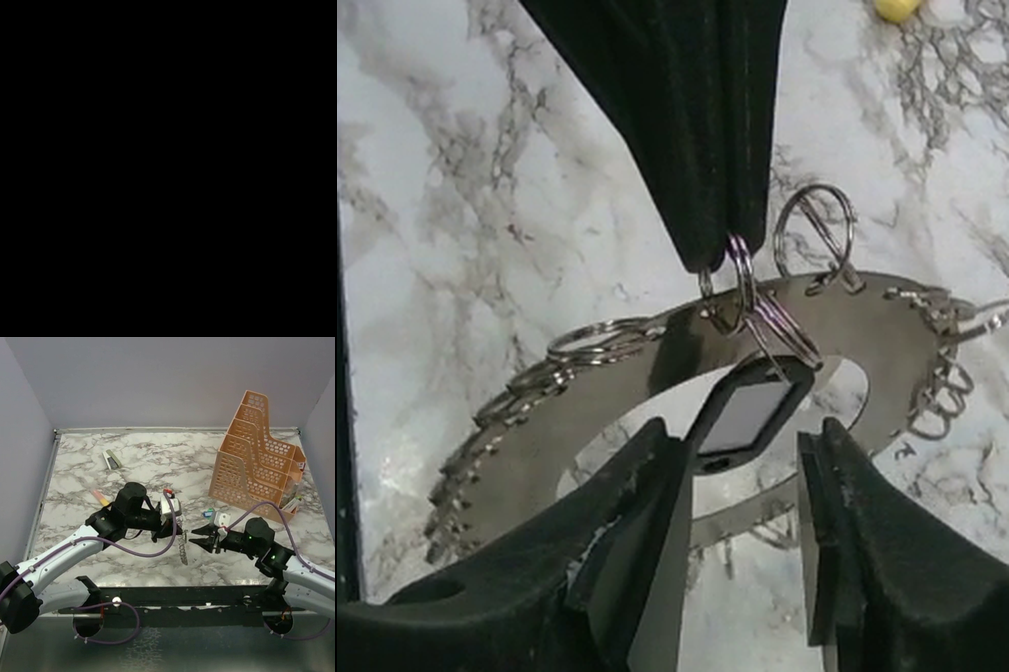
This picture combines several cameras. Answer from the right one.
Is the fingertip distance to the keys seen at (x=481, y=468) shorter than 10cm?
yep
